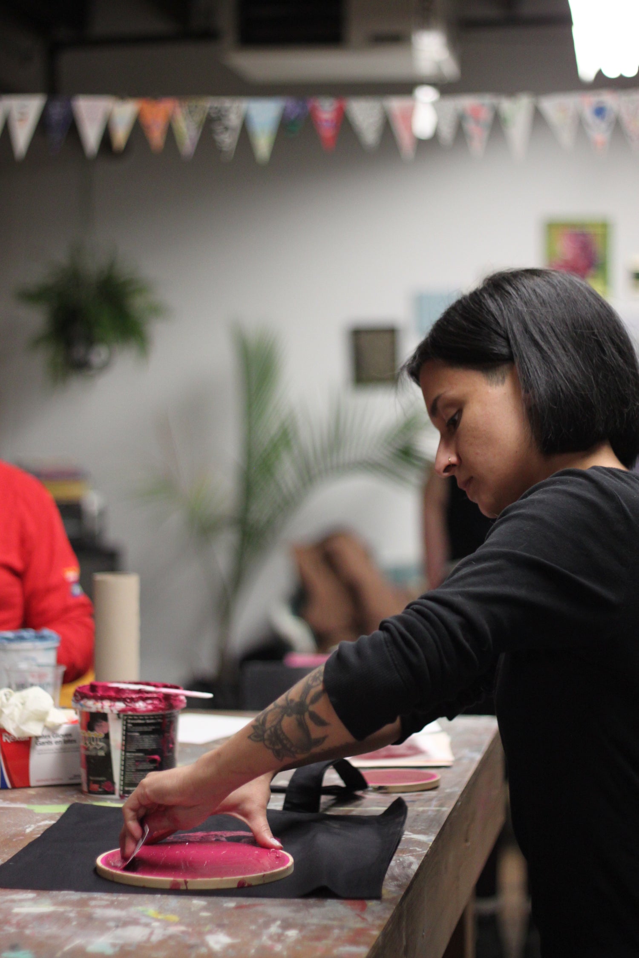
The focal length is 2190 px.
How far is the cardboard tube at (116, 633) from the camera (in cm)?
256.0
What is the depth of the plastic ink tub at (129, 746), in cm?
231.9
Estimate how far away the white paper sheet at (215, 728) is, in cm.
268.5
